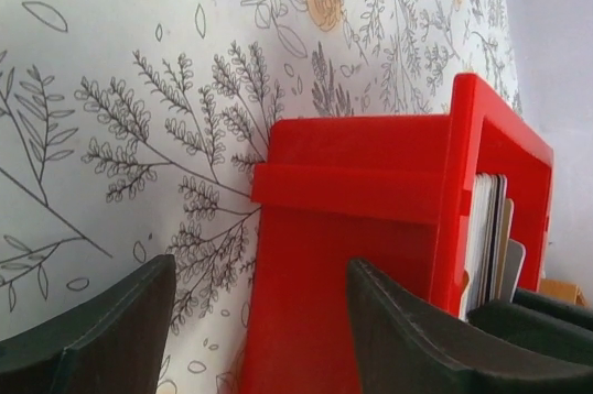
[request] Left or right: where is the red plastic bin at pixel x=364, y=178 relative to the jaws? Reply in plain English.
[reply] Right, that's it.
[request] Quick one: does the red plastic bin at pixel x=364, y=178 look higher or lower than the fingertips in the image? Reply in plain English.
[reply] In the image, the red plastic bin at pixel x=364, y=178 appears higher than the fingertips.
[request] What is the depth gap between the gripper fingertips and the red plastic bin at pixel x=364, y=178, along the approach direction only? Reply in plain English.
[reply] The red plastic bin at pixel x=364, y=178: 2.0cm.
